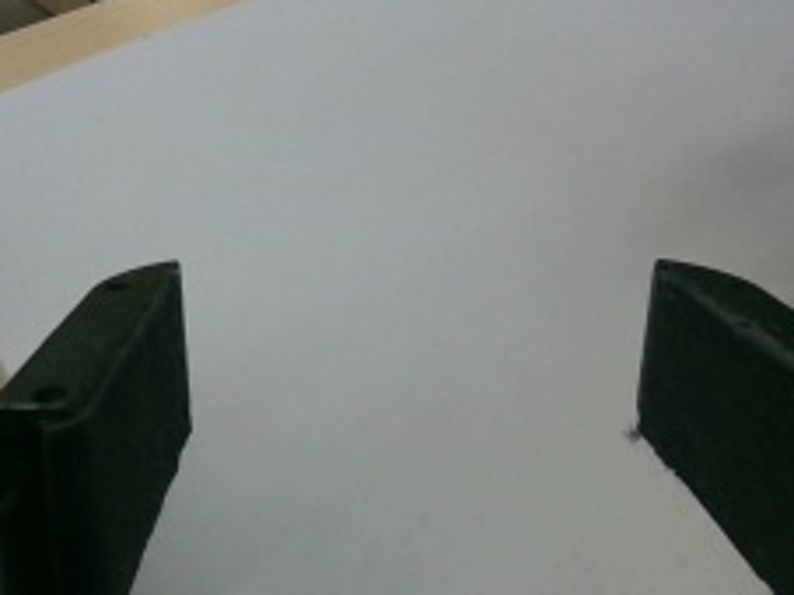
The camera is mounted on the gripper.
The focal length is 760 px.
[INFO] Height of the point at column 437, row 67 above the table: 0.0 centimetres
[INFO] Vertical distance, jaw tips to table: 12.4 centimetres
